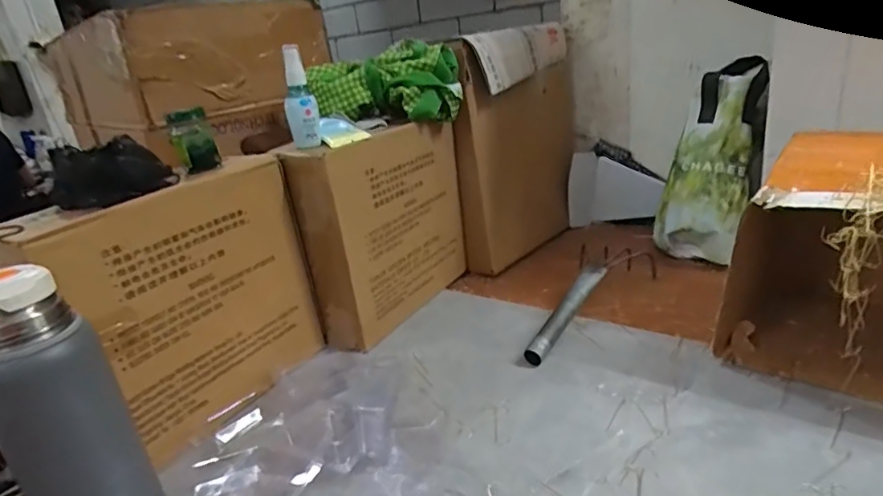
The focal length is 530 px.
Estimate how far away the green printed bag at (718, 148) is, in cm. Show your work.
Opposite edges: (752, 56), (689, 259)
Real span ~ 33.8 cm
Span in pixels = sqrt((752 - 689)**2 + (259 - 56)**2) = 213 px
Distance = focal length * real span / span in pixels = 530 * 33.8 / 213 = 84.1 cm
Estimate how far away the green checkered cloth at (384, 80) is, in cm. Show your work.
Opposite edges: (307, 84), (461, 84)
Real span ~ 22.4 cm
Span in pixels = 461 - 307 = 154 px
Distance = focal length * real span / span in pixels = 530 * 22.4 / 154 = 77.1 cm
